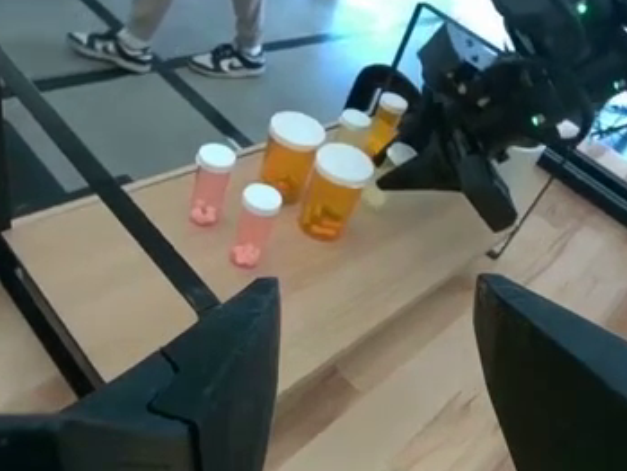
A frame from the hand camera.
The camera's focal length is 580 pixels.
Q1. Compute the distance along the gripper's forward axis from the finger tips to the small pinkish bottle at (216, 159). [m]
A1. Estimated 0.294 m.

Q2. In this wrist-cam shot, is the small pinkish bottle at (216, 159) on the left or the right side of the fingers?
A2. That's left.

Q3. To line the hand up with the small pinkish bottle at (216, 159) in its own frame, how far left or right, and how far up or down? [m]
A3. It's 0.086 m left and 0.055 m down in the gripper's frame.

